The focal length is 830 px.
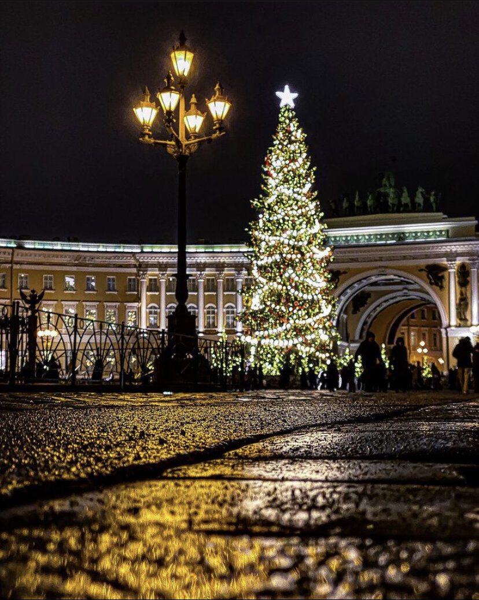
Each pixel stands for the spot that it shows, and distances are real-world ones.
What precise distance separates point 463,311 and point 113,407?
147ft

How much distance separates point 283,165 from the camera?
27625 millimetres

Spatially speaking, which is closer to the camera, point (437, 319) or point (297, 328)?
point (297, 328)

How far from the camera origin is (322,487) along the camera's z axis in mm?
1492

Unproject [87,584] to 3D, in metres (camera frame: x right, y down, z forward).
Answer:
(-0.14, 0.26, 0.77)

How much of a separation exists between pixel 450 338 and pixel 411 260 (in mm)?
5059

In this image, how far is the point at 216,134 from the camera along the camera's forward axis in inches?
484

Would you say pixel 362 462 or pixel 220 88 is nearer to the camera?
pixel 362 462

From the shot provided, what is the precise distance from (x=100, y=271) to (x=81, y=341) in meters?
45.0

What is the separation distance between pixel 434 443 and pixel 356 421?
63.8 inches

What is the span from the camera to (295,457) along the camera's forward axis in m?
2.14

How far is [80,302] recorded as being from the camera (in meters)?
54.2

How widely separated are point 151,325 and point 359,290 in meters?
13.8

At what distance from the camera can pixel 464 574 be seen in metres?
0.80

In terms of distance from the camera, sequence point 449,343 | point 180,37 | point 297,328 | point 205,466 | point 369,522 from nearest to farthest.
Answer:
point 369,522 < point 205,466 < point 180,37 < point 297,328 < point 449,343

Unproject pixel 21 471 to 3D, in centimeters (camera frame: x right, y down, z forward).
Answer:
(-39, 31, 149)

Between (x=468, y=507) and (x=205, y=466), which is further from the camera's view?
(x=205, y=466)

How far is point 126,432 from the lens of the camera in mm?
2689

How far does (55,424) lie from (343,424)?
144cm

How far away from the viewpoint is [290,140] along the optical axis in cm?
2786

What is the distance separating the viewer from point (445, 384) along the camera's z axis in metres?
42.9

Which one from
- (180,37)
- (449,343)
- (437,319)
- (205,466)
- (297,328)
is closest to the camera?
(205,466)

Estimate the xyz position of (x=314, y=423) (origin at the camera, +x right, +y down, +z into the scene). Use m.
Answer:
(0.34, 0.56, 3.79)
